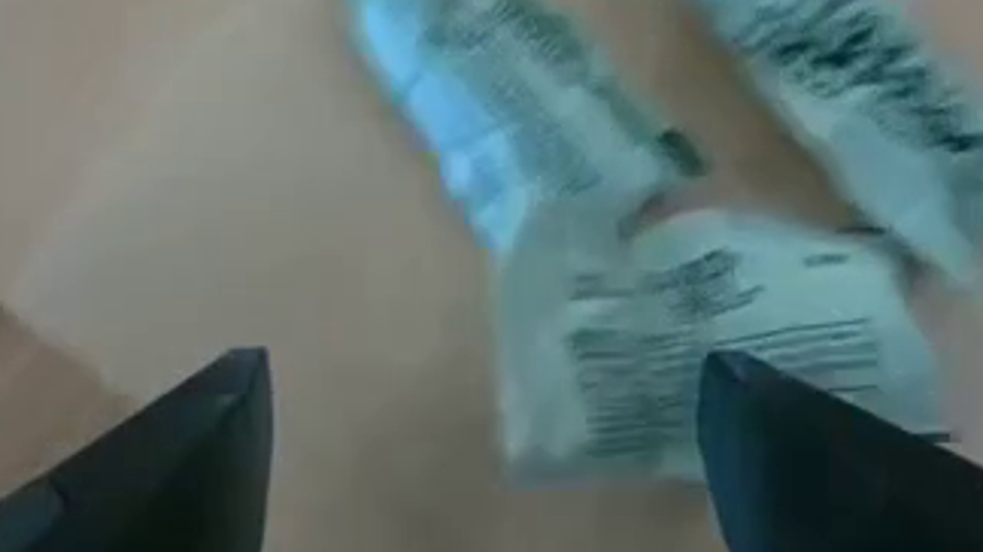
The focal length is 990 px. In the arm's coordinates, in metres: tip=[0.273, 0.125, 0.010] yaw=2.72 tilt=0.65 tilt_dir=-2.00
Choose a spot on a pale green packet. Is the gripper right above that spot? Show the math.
Pale green packet: at (489, 65)
Spot straight below the gripper: (490, 394)
Error right in the picture: about 0.000 m
Error up in the picture: about 0.037 m
Picture right, in the arm's axes = (cos(yaw), sin(yaw)) = (cos(2.72), sin(2.72)) = (-0.912, 0.409)
Picture up, in the arm's axes = (-sin(yaw), cos(yaw)) = (-0.409, -0.912)
Move = error right * picture right + error up * picture up = 0.000 * (-0.912, 0.409) + 0.037 * (-0.409, -0.912) = (-0.015, -0.034) m
Target = tip + move = (0.273, 0.125) + (-0.015, -0.034) = (0.258, 0.091) m
Length of the move = sqrt((-0.015)^2 + (-0.034)^2) = 0.037 m
Lined up (within 0.02 m)? 0.037 >= 0.02, so no
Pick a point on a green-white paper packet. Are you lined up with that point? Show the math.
Green-white paper packet: at (881, 104)
Spot straight below the gripper: (490, 394)
Error right in the picture: about 0.047 m
Error up in the picture: about 0.033 m
Picture right, in the arm's axes = (cos(yaw), sin(yaw)) = (cos(2.72), sin(2.72)) = (-0.912, 0.409)
Picture up, in the arm's axes = (-sin(yaw), cos(yaw)) = (-0.409, -0.912)
Move = error right * picture right + error up * picture up = 0.047 * (-0.912, 0.409) + 0.033 * (-0.409, -0.912) = (-0.056, -0.011) m
Target = tip + move = (0.273, 0.125) + (-0.056, -0.011) = (0.217, 0.114) m
Length of the move = sqrt((-0.056)^2 + (-0.011)^2) = 0.057 m
Lined up (within 0.02 m)? 0.057 >= 0.02, so no
